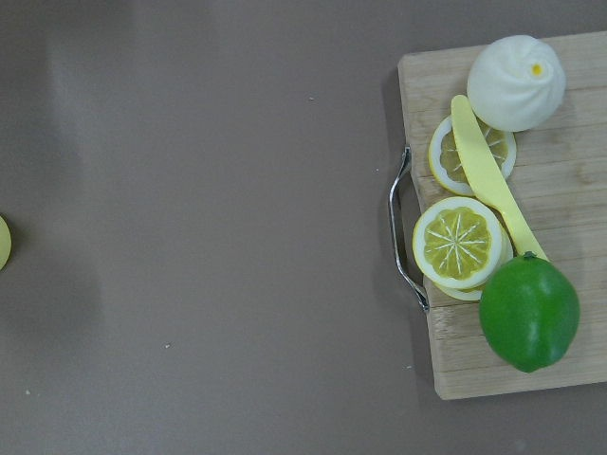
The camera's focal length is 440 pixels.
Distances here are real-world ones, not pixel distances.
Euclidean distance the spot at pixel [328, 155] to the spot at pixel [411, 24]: 11.1 centimetres.
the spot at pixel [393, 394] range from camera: 31.1 centimetres.
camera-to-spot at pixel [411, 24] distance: 31.4 centimetres.
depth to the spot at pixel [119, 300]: 31.6 centimetres.
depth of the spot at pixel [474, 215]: 28.1 centimetres.
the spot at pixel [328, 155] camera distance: 31.4 centimetres.
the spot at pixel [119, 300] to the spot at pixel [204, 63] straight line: 18.1 centimetres.
